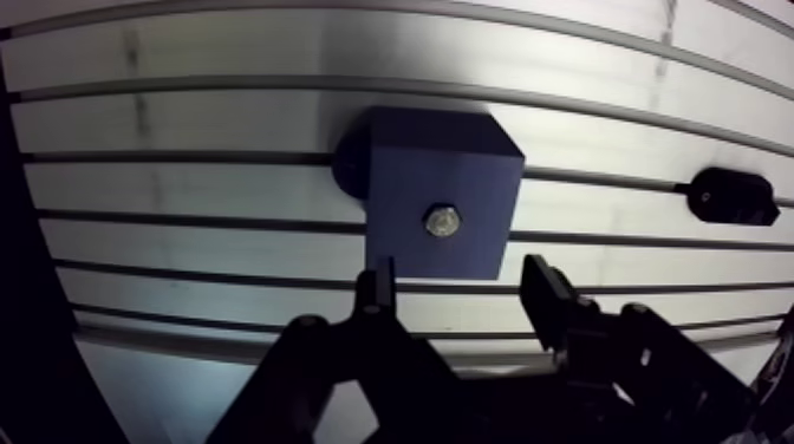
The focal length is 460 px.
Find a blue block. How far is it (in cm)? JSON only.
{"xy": [402, 177], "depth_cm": 21.5}
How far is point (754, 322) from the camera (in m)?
0.387
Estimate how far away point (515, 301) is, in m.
0.349
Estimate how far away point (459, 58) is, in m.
0.251
